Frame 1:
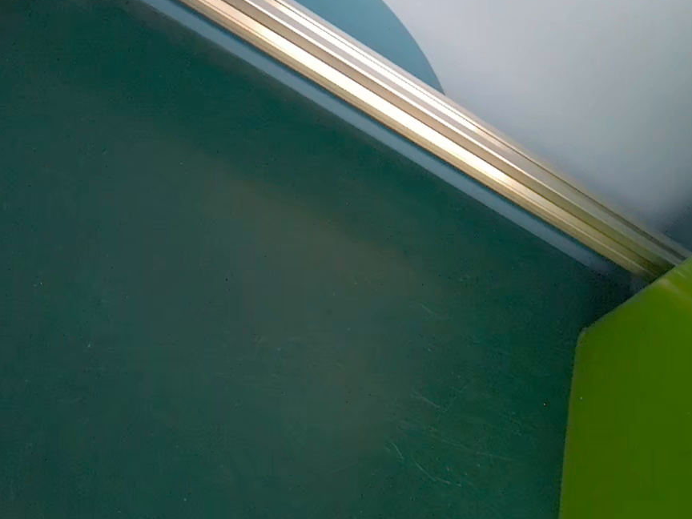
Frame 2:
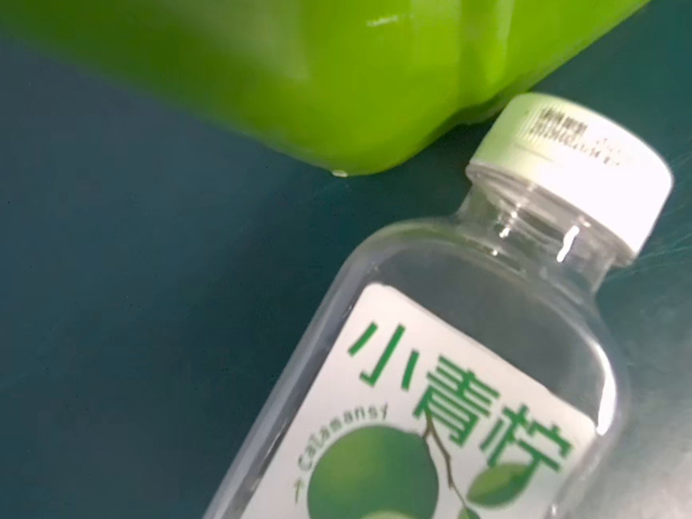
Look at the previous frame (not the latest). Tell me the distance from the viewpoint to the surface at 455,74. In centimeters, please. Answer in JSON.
{"answer_cm": 42.9}
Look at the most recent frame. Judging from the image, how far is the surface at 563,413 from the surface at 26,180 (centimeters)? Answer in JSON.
{"answer_cm": 16.0}
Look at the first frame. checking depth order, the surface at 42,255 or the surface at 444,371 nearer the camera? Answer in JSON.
{"answer": "surface at 42,255"}
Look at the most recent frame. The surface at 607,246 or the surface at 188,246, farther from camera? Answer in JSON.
{"answer": "surface at 188,246"}
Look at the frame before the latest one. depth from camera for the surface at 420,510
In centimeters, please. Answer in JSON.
{"answer_cm": 34.6}
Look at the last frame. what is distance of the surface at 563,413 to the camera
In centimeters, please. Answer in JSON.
{"answer_cm": 9.8}
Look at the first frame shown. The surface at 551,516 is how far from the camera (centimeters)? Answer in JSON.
{"answer_cm": 38.3}
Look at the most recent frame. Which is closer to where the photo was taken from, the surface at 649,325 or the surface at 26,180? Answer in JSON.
{"answer": "surface at 649,325"}
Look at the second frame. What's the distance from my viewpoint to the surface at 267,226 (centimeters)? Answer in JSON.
{"answer_cm": 15.3}
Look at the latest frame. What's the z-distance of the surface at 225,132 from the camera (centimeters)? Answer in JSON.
{"answer_cm": 15.5}
